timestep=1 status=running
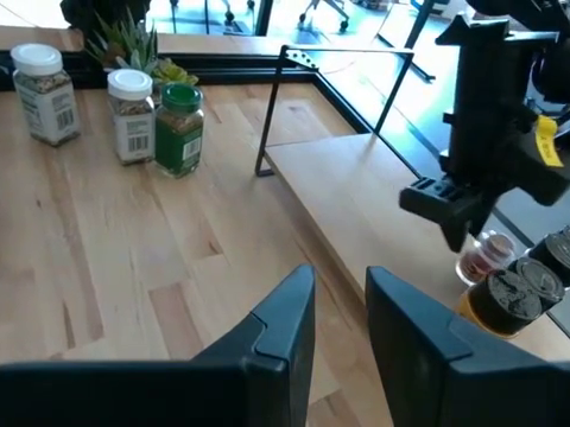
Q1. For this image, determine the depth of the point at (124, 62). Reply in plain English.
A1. I'd estimate 48.7 cm.

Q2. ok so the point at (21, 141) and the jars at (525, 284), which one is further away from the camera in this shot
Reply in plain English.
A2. The point at (21, 141) lies farther out.

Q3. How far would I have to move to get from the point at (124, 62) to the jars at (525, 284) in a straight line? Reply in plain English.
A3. My estimate is 49.9 cm.

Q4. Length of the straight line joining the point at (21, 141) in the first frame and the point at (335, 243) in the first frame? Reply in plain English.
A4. I'd say 39.6 cm.

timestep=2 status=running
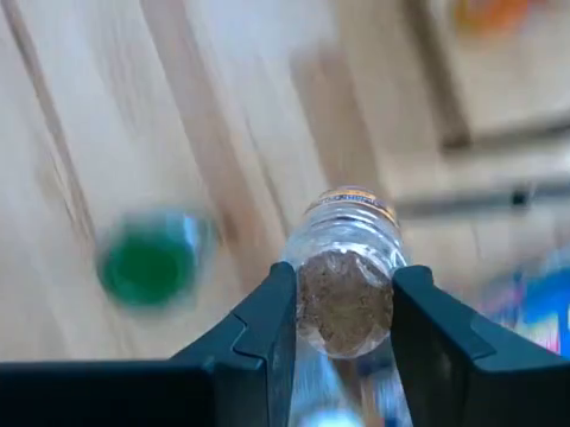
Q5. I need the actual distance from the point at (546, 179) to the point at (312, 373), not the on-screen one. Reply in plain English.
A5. Approximately 24.9 cm.

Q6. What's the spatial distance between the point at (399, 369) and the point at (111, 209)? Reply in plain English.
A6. My estimate is 25.1 cm.

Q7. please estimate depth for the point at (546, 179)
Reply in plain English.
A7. Somewhere near 30.9 cm.

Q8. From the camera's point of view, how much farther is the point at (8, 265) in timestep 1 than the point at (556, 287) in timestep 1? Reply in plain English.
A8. Approximately 7.4 cm.

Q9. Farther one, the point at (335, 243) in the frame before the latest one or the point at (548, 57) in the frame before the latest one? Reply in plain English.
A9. Probably the point at (335, 243) in the frame before the latest one.

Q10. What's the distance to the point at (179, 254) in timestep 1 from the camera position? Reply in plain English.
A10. About 41.8 cm from the camera.

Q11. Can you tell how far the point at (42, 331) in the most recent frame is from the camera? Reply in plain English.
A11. Looks like 28.6 cm.

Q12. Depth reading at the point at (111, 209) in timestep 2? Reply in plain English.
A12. The depth is 28.4 cm.

